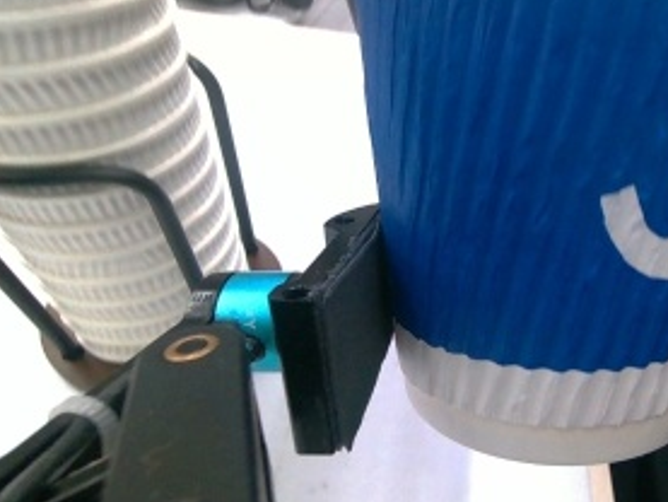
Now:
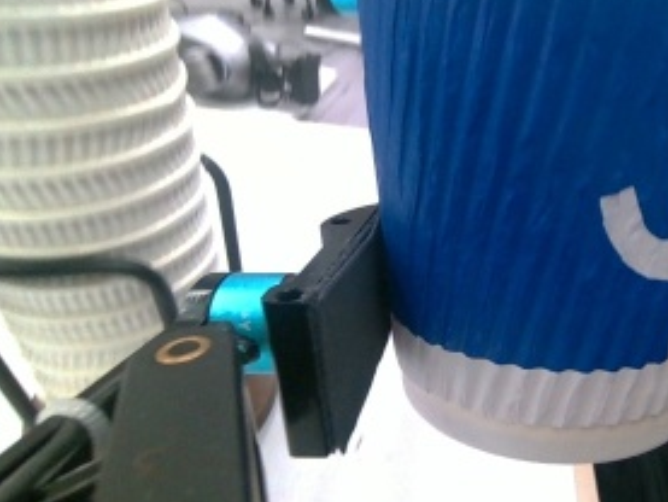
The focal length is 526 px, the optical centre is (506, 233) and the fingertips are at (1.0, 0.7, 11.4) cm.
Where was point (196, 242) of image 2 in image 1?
[191, 150]
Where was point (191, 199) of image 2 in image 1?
[182, 104]
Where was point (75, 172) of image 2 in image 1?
[61, 70]
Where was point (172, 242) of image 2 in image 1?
[165, 150]
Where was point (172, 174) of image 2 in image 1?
[158, 77]
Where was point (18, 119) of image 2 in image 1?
[3, 11]
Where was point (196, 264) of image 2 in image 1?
[193, 173]
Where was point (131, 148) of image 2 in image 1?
[111, 46]
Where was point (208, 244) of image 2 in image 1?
[204, 152]
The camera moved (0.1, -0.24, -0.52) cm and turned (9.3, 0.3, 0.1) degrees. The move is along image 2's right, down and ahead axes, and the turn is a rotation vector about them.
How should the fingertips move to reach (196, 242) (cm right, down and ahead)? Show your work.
Match in image 1: (191, 150)
Lens distortion: small
With the camera's turn undone = (191, 150) rotated by (-9.3, -0.3, -0.1) degrees = (191, 236)
Disparity in y = 236 - 242 = -6 px, too small to triangulate
Estimated depth ≈ 20.4 cm
Right of the camera ≈ -12.2 cm
Down from the camera ≈ 0.3 cm
From the fingertips = (right, down, depth) - fingertips = (-12.2, 0.3, 20.4) - (1.0, 0.7, 11.4) = (-13.2, -0.4, 9.0) cm
Would closing now pinch that exact spot? no
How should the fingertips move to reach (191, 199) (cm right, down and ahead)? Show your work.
Match in image 1: (182, 104)
Lens distortion: small
With the camera's turn undone = (182, 104) rotated by (-9.3, -0.3, -0.1) degrees = (186, 192)
Disparity in y = 192 - 199 = -7 px, too small to triangulate
Estimated depth ≈ 19.7 cm
Right of the camera = (x - centre x) * depth / focal length = (191 - 506) * 19.7 / 526 = -11.8 cm
Down from the camera = (y - centre y) * depth / focal length = (199 - 233) * 19.7 / 526 = -1.3 cm
From the fingertips = (right, down, depth) - fingertips = (-11.8, -1.3, 19.7) - (1.0, 0.7, 11.4) = (-12.8, -2.0, 8.3) cm
Would closing now pinch that exact spot? no
